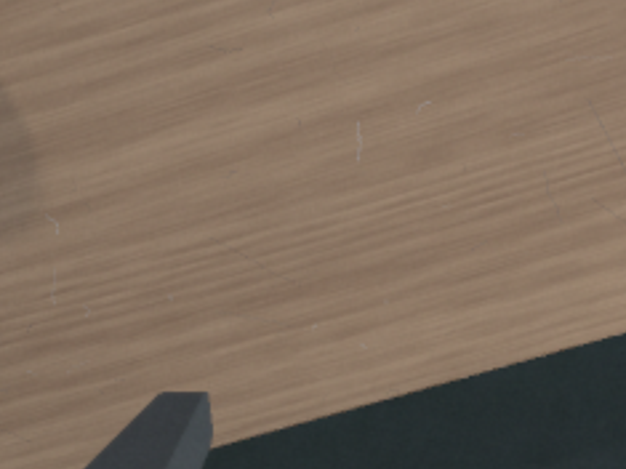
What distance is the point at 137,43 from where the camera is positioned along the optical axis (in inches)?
12.65

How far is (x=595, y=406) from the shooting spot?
0.500 m

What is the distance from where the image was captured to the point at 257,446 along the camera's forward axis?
61.9 centimetres

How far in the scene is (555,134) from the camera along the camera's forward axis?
0.312m

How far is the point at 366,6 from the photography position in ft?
1.003

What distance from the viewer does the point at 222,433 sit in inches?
14.78
